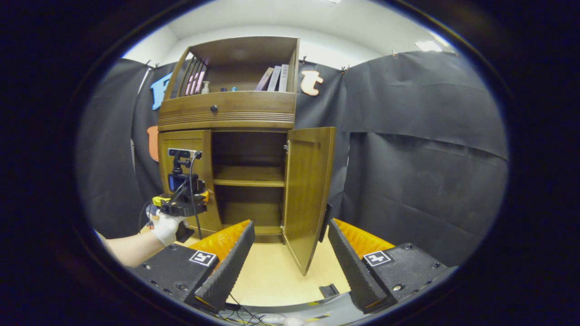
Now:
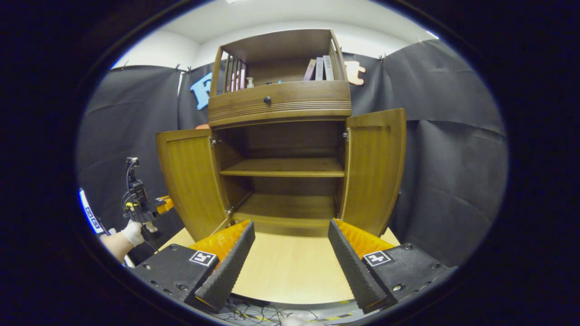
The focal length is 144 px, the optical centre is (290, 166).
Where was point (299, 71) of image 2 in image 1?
[256, 78]
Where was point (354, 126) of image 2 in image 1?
[293, 139]
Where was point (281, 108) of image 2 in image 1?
[226, 117]
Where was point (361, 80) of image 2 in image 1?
[316, 91]
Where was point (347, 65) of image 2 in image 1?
[306, 75]
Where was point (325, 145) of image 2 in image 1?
[272, 154]
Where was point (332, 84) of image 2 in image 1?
[279, 96]
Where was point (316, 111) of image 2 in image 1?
[259, 122]
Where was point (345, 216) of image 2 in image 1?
[286, 224]
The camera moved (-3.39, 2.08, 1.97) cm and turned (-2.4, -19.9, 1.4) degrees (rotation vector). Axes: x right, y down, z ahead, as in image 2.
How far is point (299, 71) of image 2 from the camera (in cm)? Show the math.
Same point in image 1: (256, 78)
Lens distortion: too large to triangulate
Estimated depth ≈ 74.6 cm
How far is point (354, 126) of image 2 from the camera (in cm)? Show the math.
Same point in image 1: (293, 139)
Lens distortion: too large to triangulate
Estimated depth ≈ 39.0 cm
